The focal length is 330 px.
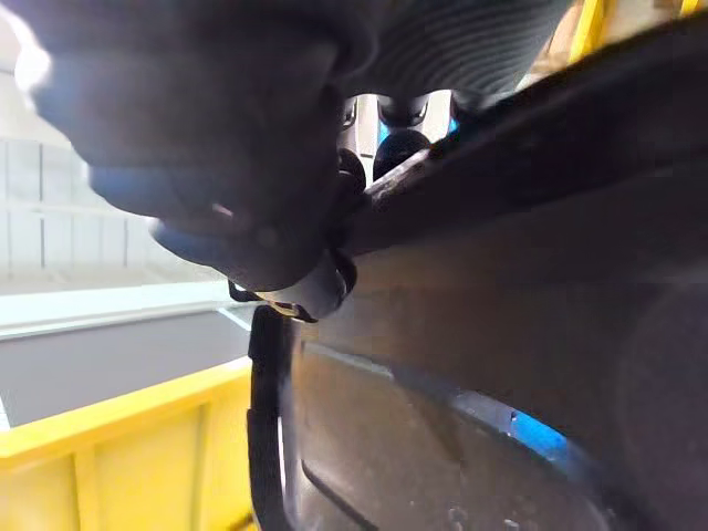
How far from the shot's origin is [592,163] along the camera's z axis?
0.070m

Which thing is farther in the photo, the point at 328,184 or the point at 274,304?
the point at 274,304

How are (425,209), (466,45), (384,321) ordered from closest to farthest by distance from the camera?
(466,45)
(425,209)
(384,321)

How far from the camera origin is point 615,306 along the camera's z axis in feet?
0.268

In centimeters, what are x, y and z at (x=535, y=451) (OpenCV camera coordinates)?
(5.6, 5.2, 10.0)

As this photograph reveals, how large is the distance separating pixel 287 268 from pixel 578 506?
106 mm

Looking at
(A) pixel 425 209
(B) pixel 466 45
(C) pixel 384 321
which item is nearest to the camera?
(B) pixel 466 45

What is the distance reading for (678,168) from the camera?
0.218ft

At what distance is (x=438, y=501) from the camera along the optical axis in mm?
141

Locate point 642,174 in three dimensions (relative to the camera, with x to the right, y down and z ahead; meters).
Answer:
(0.061, -0.021, 0.069)

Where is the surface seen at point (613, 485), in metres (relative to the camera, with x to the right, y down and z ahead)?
(0.072, 0.056, 0.089)

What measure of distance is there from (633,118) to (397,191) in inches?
1.96

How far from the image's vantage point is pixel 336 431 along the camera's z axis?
0.527ft

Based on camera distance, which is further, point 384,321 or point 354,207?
point 384,321

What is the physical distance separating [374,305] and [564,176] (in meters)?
0.070

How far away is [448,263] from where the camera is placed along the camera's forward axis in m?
0.101

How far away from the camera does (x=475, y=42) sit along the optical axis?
65 millimetres

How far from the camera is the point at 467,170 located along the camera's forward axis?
81 mm

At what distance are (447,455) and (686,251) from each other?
101 mm

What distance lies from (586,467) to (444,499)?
0.067 metres

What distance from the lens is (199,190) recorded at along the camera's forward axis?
58 millimetres

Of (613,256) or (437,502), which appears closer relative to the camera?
(613,256)

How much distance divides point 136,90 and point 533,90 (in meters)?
0.068
